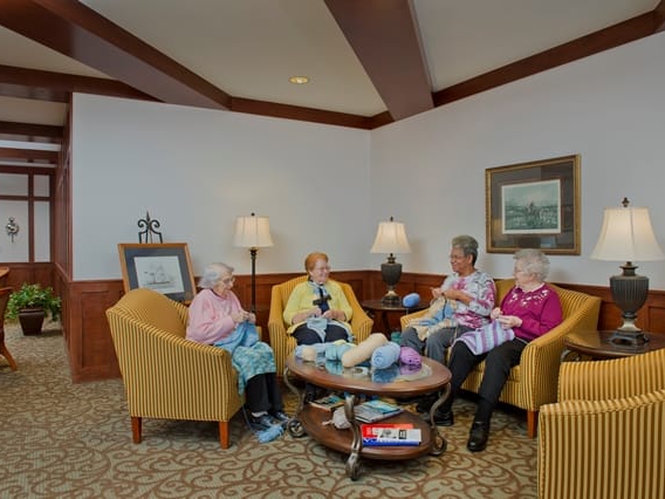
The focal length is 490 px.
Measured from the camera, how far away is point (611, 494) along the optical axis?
1663 mm

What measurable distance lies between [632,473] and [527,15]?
273 centimetres

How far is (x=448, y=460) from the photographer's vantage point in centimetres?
276

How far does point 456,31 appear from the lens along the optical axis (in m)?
3.36

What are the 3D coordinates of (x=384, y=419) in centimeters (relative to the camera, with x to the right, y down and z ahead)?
(31, 100, 288)

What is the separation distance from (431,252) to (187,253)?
7.77 feet

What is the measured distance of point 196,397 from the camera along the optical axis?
9.58 feet

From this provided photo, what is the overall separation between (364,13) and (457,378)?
7.63ft

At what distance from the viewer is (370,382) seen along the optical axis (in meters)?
2.60

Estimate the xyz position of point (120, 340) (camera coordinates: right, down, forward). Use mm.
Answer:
(-1255, 536, 2941)

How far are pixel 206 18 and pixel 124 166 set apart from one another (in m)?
1.89

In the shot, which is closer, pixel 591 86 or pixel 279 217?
pixel 591 86

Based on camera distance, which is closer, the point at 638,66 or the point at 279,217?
the point at 638,66

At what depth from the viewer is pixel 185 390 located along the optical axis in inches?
115

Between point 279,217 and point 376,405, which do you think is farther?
point 279,217

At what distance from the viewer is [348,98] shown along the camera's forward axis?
4.99 metres

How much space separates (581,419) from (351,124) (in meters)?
4.47

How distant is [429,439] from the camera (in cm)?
269

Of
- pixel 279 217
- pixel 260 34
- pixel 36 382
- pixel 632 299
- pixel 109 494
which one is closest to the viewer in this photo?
pixel 109 494

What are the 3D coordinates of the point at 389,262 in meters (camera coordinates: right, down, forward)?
(0.55, 0.13, 4.73)

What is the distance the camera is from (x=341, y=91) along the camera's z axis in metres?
4.76

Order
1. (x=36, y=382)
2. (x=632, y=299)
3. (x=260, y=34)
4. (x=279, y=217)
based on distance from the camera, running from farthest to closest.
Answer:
(x=279, y=217), (x=36, y=382), (x=260, y=34), (x=632, y=299)

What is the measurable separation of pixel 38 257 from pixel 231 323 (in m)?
7.53
